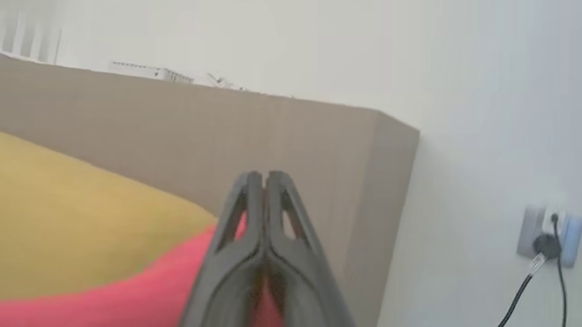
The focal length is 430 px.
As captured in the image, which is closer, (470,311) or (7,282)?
(7,282)

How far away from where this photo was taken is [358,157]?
695 mm

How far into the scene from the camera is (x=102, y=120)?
1.04m

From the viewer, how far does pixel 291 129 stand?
0.76 meters

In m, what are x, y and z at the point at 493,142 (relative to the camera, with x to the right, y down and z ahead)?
(0.382, -0.040, 0.842)

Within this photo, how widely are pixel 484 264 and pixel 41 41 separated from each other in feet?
5.52

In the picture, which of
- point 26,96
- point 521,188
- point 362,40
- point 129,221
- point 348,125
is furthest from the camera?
point 26,96

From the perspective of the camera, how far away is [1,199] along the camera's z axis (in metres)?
0.67

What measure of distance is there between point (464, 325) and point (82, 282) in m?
0.68

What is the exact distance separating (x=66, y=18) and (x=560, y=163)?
1.69 m

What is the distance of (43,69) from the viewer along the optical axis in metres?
1.20

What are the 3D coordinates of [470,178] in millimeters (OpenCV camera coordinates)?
(344, 29, 856)

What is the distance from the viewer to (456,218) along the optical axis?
0.86 metres

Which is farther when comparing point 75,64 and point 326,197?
point 75,64

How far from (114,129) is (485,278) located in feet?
2.81

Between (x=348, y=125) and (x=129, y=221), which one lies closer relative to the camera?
(x=129, y=221)

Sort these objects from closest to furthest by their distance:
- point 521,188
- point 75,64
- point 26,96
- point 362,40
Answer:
point 521,188
point 362,40
point 26,96
point 75,64

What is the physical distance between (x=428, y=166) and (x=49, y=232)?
0.70m

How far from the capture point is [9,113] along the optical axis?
128.1 centimetres

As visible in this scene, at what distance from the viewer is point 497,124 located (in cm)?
84.0

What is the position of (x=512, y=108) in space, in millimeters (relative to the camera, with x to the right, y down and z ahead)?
(414, -104, 830)

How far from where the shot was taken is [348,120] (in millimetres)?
707

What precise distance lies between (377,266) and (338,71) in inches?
17.67
